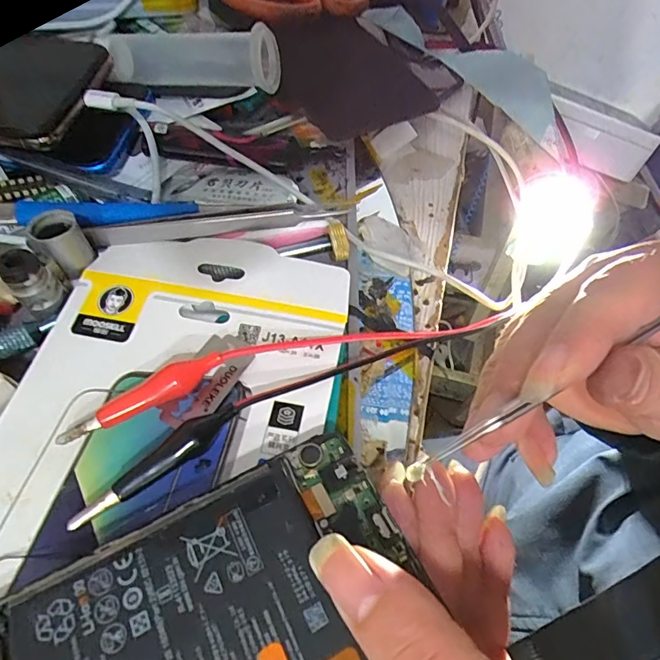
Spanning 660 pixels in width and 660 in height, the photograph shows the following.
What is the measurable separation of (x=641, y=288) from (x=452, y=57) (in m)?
0.29

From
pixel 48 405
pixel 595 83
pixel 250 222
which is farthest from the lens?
pixel 595 83

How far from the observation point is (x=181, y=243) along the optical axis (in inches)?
8.56

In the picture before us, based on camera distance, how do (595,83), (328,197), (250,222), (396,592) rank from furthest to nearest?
(595,83)
(328,197)
(250,222)
(396,592)

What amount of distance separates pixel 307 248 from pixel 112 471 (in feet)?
0.41

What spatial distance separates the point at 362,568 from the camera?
117mm

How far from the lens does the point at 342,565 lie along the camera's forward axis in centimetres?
11.9

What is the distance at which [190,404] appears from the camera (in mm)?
171

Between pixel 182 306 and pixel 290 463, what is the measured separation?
0.284ft

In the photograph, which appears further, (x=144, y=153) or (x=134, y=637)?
(x=144, y=153)

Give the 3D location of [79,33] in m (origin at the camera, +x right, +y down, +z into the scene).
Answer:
(-0.175, -0.207, 0.313)

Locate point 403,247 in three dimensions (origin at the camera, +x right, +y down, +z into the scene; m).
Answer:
(0.039, -0.044, 0.237)

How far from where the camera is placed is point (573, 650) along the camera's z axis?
234mm

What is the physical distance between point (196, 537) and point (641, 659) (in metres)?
0.22

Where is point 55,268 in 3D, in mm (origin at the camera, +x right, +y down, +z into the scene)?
(-119, -26, 194)

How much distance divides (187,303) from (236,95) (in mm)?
147

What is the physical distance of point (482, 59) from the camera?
33.9cm

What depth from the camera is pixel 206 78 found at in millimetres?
255

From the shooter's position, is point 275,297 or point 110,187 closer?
point 275,297

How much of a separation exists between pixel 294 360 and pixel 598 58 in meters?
0.92

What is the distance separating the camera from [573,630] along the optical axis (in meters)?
0.23

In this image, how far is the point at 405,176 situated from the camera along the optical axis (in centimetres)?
27.7
